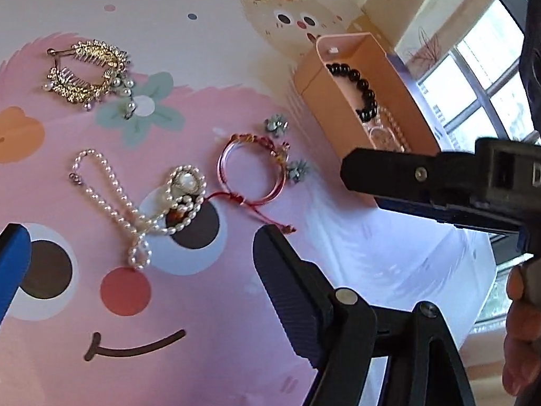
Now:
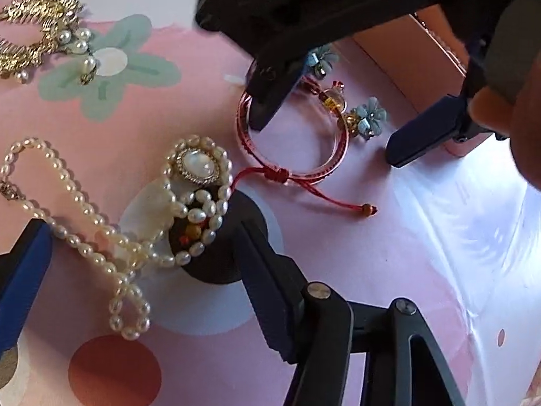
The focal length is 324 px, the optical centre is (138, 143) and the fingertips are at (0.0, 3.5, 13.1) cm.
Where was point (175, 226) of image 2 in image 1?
[169, 213]
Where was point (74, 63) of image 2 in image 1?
[121, 103]
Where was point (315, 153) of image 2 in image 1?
[263, 188]
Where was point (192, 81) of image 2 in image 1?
[192, 129]
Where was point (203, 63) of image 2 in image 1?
[201, 117]
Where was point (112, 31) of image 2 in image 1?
[147, 83]
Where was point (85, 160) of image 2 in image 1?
[123, 168]
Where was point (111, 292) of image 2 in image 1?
[131, 243]
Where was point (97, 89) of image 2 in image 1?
[134, 124]
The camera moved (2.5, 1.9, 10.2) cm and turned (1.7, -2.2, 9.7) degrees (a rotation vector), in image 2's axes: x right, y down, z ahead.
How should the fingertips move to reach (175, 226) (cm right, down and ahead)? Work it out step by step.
Same point in image 1: (169, 213)
Lens distortion: small
Corrected for the turn = (169, 213) rotated by (-1.7, 2.2, -9.7) degrees = (194, 216)
Disparity in x = 194 - 175 = 19 px
Pixels from centre = 194 - 138 = 56 px
Depth = (focal length · move right - pixels from centre · move ahead) / disparity = (324 · 2.5 - 56 · 10.2) / 19 = (810 - 571.2) / 19 = 238.8 / 19 = 12.6 cm
Right of the camera = (x - centre x) · depth / focal length = (175 - 138) · 12.6 / 324 = 1.4 cm
Down from the camera = (y - centre y) · depth / focal length = (226 - 143) · 12.6 / 324 = 3.2 cm
From the fingertips = (right, down, depth) - fingertips = (1.4, 3.2, 12.6) - (0.0, 3.5, 13.1) = (1.4, -0.3, -0.5) cm
Between the fingers? yes
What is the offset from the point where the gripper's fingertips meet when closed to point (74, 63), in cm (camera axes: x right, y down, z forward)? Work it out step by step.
Same point in image 1: (121, 103)
Lens distortion: small
Corrected for the turn = (121, 103) rotated by (-1.7, 2.2, -9.7) degrees = (128, 115)
Disparity in x = 128 - 74 = 54 px
Pixels from centre = 128 - 138 = -10 px
Depth = (focal length · move right - pixels from centre · move ahead) / disparity = (324 · 2.5 - (-10) · 10.2) / 54 = (810 - (-102)) / 54 = 912 / 54 = 16.9 cm
Right of the camera = (x - centre x) · depth / focal length = (74 - 138) · 16.9 / 324 = -3.3 cm
Down from the camera = (y - centre y) · depth / focal length = (63 - 143) · 16.9 / 324 = -4.2 cm
From the fingertips = (right, down, depth) - fingertips = (-3.3, -4.2, 16.9) - (0.0, 3.5, 13.1) = (-3.3, -7.7, 3.8) cm
Between the fingers? no
